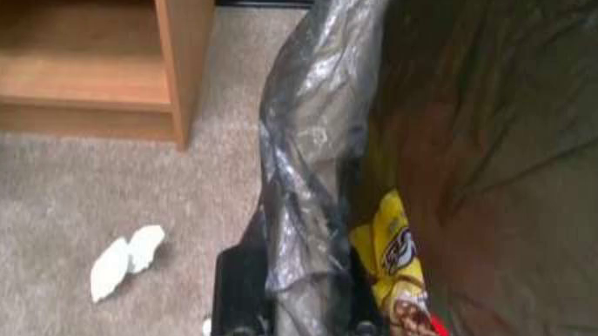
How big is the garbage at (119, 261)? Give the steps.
Actual span ≈ 11.1 cm
Endpoints: (90, 283), (162, 231)
Span in the image = √((162 - 90)² + (283 - 231)²) = 89 px
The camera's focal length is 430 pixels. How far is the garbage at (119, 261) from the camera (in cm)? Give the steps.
Depth = focal length · actual span / span in the image = 430 · 11.1 / 89 = 53.6 cm
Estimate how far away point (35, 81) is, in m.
0.69
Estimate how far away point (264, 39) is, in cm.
84.3
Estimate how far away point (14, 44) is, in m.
0.74
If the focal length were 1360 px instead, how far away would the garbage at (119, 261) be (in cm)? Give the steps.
Depth = focal length · actual span / span in the image = 1360 · 11.1 / 89 = 169.6 cm
